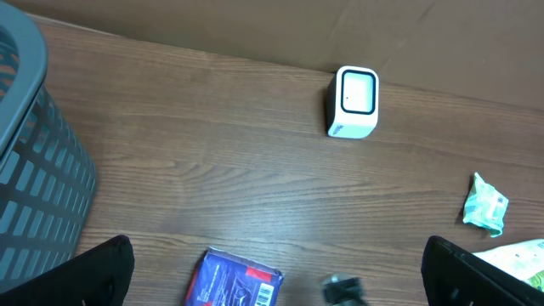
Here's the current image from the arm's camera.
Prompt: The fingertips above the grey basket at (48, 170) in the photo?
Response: No.

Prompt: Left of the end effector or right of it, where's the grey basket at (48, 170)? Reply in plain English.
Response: To reach the grey basket, the hand has to go left.

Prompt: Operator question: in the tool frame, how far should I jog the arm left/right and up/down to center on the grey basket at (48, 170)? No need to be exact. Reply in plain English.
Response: To line the gripper up with the grey basket at (48, 170) in its own frame, it should move 236 mm to the left and 69 mm down.

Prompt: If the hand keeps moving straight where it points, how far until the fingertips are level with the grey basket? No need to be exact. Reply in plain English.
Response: The grey basket lies ahead of the gripper tips, along the gripper axis, by 178 mm.

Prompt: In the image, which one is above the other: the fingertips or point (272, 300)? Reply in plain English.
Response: The fingertips appear above point (272, 300) in the image.

